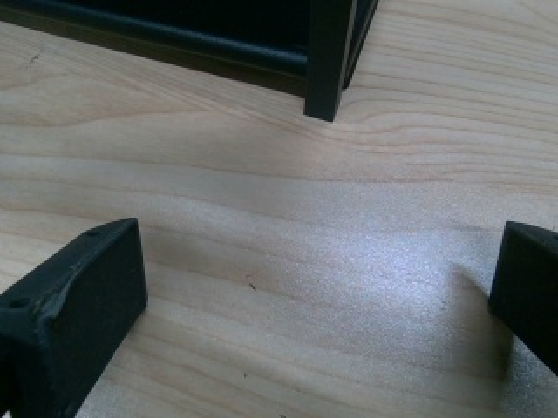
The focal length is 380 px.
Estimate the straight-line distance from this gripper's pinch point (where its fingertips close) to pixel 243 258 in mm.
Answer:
26

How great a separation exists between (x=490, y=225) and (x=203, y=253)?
95 millimetres

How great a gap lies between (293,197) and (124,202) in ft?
0.193

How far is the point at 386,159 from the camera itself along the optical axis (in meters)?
0.134

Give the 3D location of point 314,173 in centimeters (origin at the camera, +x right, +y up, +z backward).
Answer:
(1.3, 1.3, -13.3)

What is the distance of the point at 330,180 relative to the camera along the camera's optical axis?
0.132 metres

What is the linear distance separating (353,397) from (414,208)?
6.3 centimetres

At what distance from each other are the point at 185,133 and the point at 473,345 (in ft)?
0.390

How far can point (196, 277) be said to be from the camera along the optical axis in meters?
0.122

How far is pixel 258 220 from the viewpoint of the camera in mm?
128

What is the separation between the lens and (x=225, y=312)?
117 mm

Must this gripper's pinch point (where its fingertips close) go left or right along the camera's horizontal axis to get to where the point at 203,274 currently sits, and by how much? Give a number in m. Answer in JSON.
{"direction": "left", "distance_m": 0.035}

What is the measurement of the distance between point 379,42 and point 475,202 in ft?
0.246

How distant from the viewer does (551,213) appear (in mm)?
124

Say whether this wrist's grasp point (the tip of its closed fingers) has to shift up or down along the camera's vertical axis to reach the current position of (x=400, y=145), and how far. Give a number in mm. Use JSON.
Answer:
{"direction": "up", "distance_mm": 29}

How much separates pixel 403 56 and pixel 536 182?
6.8 cm

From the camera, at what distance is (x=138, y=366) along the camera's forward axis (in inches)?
3.80

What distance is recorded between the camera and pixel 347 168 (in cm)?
13.3

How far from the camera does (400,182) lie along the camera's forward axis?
0.428 ft

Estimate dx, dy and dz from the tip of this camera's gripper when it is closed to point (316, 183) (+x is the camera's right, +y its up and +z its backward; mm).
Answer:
(3, 15, -19)

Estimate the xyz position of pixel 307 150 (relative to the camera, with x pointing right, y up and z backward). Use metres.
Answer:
(0.010, 0.021, -0.137)

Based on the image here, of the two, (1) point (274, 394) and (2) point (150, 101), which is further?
(2) point (150, 101)

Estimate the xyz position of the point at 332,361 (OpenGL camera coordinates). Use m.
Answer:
(0.016, -0.045, -0.111)
